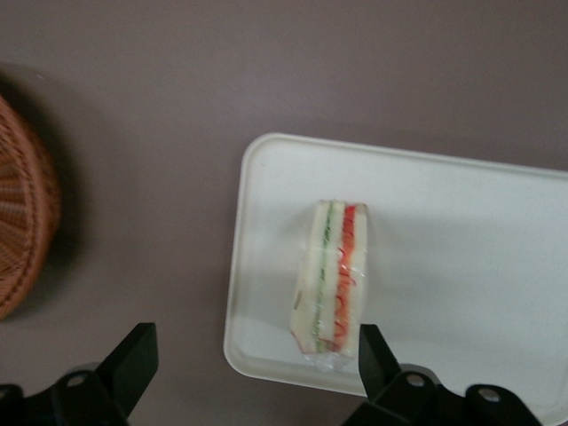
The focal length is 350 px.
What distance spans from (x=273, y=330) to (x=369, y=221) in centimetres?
15.8

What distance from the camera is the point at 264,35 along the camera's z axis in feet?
1.061

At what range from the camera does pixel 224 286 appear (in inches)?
14.80

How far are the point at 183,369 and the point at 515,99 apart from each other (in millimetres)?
445

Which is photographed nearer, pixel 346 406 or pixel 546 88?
pixel 546 88

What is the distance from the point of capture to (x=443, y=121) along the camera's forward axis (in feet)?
1.057

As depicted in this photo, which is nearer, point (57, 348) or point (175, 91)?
point (175, 91)

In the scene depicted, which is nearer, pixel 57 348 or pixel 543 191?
pixel 543 191

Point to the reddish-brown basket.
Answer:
(22, 231)

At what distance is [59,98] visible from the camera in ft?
1.155

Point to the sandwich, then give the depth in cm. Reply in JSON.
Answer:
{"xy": [333, 276], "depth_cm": 29.7}

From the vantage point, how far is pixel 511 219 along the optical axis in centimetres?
33.2

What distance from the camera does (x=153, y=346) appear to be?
5.67 inches

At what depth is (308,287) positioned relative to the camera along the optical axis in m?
0.299

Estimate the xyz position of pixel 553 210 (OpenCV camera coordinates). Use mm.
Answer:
(256, -7, 328)

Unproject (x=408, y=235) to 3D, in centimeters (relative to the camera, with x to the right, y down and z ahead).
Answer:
(12.3, 1.8, 34.5)

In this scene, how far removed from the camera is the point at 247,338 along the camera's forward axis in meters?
0.382

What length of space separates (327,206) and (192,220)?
144 mm

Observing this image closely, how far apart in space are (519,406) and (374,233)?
0.261 metres

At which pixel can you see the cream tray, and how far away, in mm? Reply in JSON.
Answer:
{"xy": [461, 240], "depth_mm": 341}
